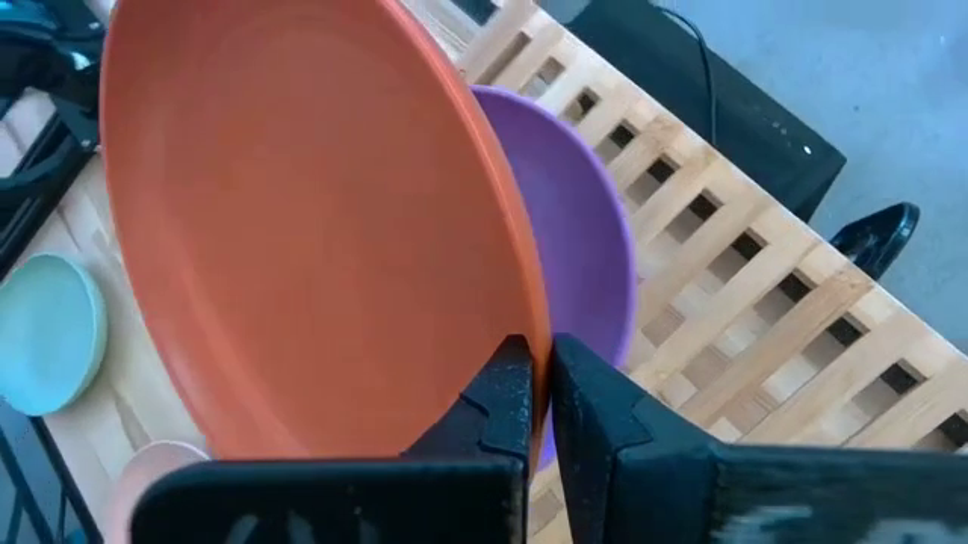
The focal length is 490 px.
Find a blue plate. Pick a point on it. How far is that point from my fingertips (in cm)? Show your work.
Where the fingertips would meet: at (540, 356), depth ≈ 10.9 cm
Blue plate: at (52, 299), depth ≈ 63.1 cm
Forward = object depth - fingertip depth = 63.1 - 10.9 = 52.2 cm
Right of the fingertips ≈ -58.5 cm
Down from the fingertips ≈ 1.7 cm
Total distance = √(forward² + right² + down²) = √(52.2² + (-58.5)² + 1.7²) = 78.4 cm
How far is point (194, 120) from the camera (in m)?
0.167
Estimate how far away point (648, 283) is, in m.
0.240
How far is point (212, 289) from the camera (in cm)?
18.8
